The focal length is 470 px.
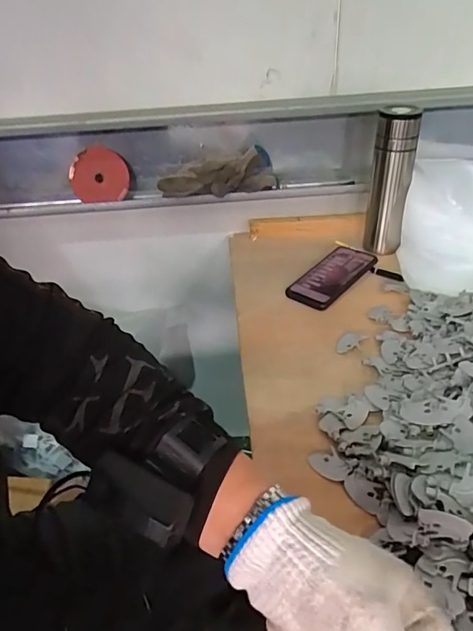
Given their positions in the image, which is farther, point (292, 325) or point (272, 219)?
point (272, 219)

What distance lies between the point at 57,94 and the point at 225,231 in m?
0.365

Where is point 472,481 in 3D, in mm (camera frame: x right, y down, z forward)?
(212, 149, 426)

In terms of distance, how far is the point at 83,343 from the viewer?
353 millimetres

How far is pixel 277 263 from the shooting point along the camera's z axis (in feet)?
2.767

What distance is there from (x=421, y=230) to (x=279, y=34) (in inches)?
16.21

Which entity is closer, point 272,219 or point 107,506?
point 107,506

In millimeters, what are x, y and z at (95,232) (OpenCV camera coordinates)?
(-269, -158, 903)

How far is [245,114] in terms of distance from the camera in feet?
2.509

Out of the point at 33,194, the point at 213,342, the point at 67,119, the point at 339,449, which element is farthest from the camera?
the point at 213,342

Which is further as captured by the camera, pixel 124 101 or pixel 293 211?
pixel 293 211

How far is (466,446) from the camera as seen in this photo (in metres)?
0.483

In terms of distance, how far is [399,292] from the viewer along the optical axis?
733 millimetres

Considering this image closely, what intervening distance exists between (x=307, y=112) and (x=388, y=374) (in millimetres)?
450

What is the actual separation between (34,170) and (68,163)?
72mm

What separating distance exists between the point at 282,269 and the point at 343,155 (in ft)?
0.836

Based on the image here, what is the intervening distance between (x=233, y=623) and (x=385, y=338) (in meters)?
0.426

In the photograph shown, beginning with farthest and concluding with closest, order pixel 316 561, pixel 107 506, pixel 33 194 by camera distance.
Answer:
1. pixel 33 194
2. pixel 107 506
3. pixel 316 561

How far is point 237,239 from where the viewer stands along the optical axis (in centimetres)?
90.6

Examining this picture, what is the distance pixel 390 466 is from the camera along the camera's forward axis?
1.510ft

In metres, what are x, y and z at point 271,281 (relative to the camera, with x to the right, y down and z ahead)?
(0.058, -0.057, 0.792)

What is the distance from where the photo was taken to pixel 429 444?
1.598 feet

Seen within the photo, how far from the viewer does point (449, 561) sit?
1.279 ft
